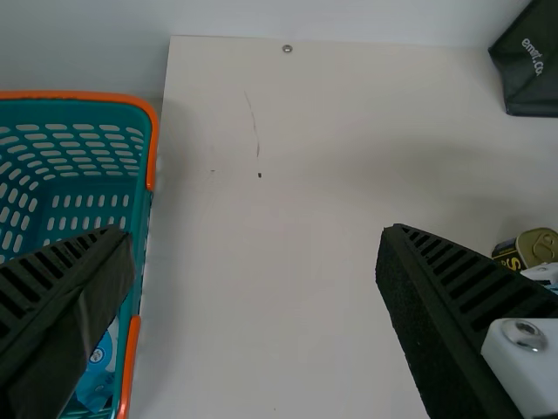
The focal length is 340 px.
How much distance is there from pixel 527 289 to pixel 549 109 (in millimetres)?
529

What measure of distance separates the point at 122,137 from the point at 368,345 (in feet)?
1.318

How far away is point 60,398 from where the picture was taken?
7.6 cm

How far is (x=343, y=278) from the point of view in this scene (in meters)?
0.386

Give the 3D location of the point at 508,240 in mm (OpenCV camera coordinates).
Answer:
(262, 41, 384)

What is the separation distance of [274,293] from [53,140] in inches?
14.30

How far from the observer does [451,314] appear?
75mm

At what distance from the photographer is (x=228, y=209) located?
0.407 m

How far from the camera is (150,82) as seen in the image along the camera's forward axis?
0.583 metres

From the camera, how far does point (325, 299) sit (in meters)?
0.376

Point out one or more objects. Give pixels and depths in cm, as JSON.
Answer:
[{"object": "blue packet", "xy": [96, 384], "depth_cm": 41.0}]

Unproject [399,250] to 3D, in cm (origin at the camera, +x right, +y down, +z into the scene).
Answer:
(3.5, 1.3, 9.7)

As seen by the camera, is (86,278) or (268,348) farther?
(268,348)

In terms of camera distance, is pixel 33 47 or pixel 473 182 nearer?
pixel 473 182

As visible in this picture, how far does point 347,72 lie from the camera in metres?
0.493

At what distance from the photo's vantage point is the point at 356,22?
482 millimetres

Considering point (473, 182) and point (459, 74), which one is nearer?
point (473, 182)

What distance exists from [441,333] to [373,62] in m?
0.503
